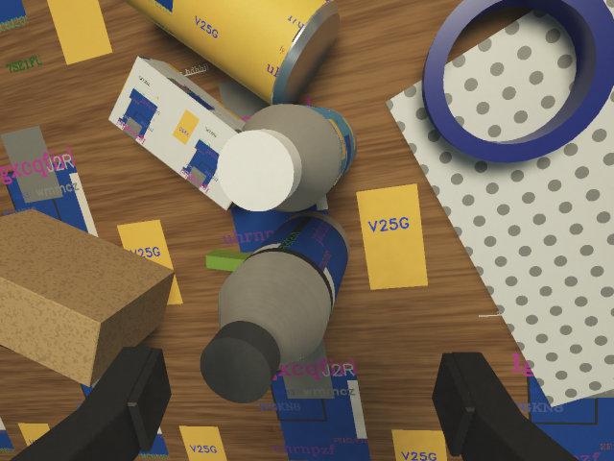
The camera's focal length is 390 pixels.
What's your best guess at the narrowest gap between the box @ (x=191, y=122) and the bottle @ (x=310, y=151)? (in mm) 5
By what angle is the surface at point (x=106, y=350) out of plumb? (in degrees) 0
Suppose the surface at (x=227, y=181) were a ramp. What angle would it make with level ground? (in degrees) 0
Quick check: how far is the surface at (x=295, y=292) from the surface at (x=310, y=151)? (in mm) 65
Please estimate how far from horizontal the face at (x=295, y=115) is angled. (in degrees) 66
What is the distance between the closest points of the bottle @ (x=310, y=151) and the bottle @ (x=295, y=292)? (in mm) 23
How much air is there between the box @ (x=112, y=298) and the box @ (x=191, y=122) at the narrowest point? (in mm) 90
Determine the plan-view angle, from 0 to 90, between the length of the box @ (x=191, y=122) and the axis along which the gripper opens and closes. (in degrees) 35
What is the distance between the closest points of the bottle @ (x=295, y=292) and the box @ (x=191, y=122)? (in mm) 34
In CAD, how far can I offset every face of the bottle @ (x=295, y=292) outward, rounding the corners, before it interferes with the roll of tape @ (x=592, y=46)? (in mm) 91
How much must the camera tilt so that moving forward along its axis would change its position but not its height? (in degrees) 69
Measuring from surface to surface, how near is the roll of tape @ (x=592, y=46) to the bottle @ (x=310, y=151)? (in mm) 47
